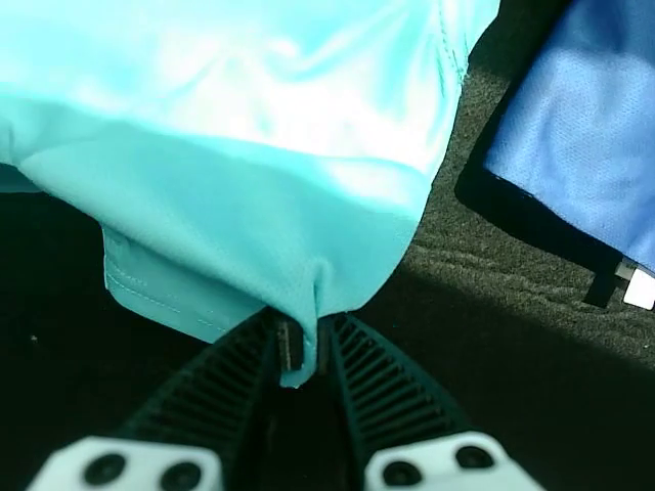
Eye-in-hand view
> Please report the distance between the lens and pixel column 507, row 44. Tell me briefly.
About 8.1 inches.
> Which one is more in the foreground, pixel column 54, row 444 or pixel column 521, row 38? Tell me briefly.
Pretty sure it's pixel column 521, row 38.
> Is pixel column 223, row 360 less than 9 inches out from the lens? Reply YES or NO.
YES
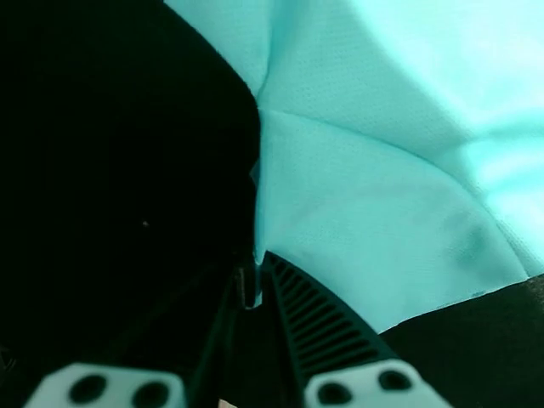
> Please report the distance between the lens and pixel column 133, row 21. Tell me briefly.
About 5.2 inches.
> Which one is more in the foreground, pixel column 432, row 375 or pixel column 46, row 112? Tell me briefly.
Pretty sure it's pixel column 46, row 112.
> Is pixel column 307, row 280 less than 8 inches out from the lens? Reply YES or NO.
YES
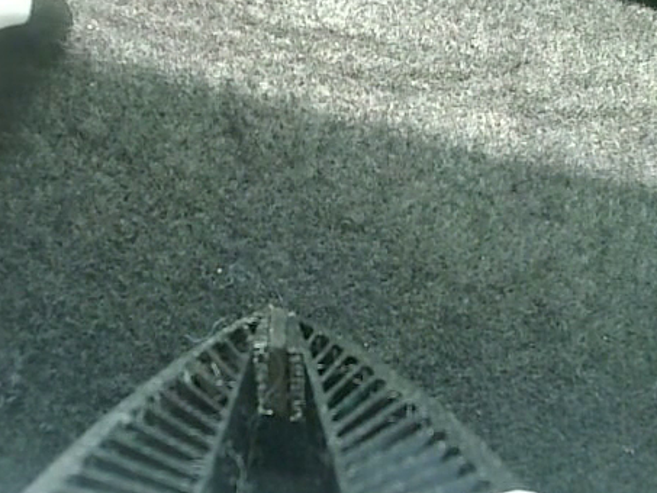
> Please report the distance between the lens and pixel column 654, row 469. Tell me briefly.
About 5.3 inches.
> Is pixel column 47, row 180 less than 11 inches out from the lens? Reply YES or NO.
YES
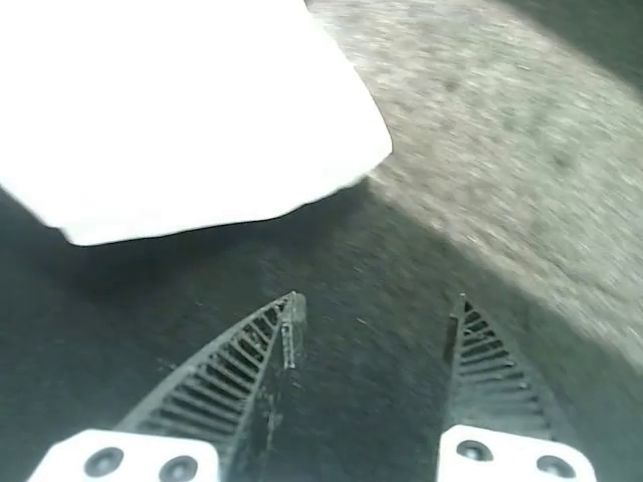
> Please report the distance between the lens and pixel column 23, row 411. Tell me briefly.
About 7.3 inches.
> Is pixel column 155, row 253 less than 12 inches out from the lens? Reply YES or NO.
YES
